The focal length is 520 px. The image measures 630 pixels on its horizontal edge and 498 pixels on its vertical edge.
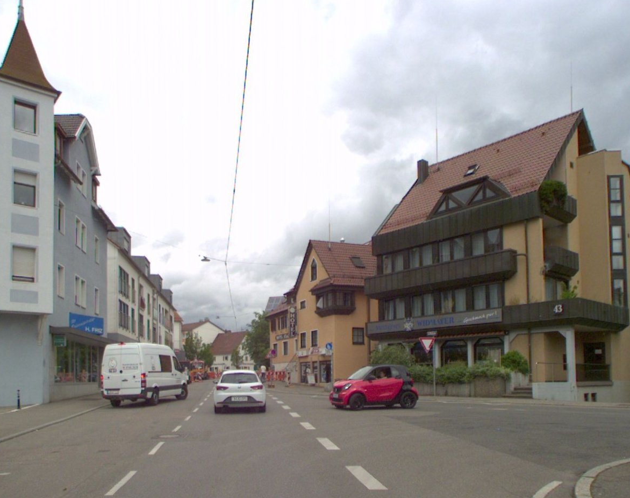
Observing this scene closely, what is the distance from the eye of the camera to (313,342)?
4269 centimetres

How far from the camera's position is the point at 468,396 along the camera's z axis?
24497 millimetres

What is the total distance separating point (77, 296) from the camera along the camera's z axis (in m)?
26.7

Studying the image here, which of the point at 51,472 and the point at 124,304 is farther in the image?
the point at 124,304

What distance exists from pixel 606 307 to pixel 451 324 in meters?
7.01

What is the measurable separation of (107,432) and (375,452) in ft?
22.6

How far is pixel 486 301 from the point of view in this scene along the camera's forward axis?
29.8 metres

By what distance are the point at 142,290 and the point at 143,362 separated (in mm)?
34321

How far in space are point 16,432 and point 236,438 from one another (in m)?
6.27

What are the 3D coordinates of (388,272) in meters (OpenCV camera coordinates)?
(4.54, 1.60, 34.71)

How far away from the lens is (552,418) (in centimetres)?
1362

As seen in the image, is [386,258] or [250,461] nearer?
[250,461]

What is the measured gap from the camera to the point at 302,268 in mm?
45082

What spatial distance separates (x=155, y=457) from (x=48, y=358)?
16.1 metres

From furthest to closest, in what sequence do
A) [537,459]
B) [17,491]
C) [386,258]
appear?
1. [386,258]
2. [537,459]
3. [17,491]

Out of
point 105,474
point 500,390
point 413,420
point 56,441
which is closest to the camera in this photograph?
point 105,474

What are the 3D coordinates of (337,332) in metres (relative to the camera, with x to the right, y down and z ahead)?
(1.57, 6.15, 39.68)

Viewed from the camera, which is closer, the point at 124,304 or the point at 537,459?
the point at 537,459

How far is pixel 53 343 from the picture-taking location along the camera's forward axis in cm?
2198

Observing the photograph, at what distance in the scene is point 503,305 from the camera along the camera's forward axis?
28416mm

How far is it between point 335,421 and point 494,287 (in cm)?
1856

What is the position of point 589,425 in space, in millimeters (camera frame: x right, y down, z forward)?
(6147, 3945, 12180)

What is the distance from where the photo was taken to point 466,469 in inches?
295
